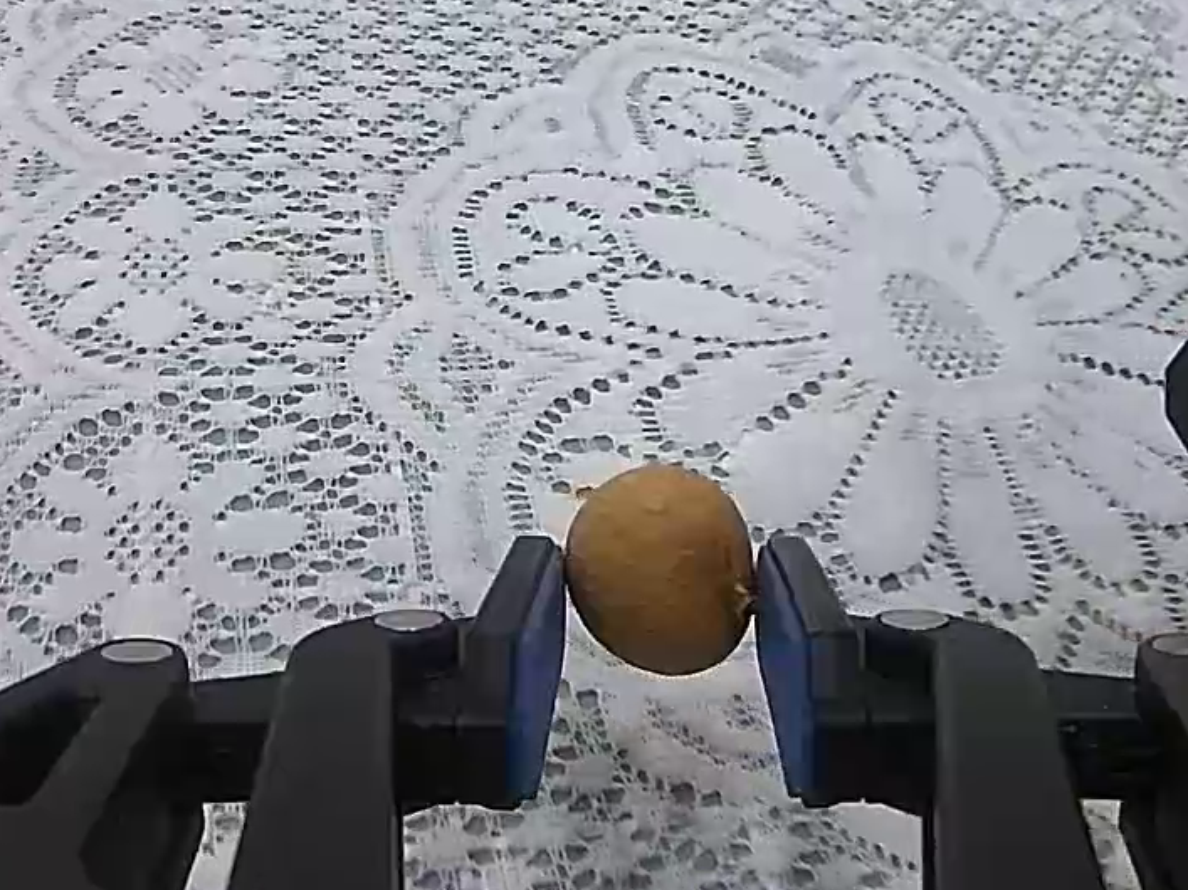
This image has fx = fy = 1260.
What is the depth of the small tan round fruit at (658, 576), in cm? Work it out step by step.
Actual size ≈ 2.6 cm
Edge pixels: (658, 465), (658, 672)
Size in pixels = 672 − 465 = 207 px
Distance = focal length × actual size / size in pixels = 1260 × 2.6 / 207 = 15.8 cm
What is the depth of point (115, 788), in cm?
7.4
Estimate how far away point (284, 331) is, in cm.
25.1
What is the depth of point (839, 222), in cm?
31.4
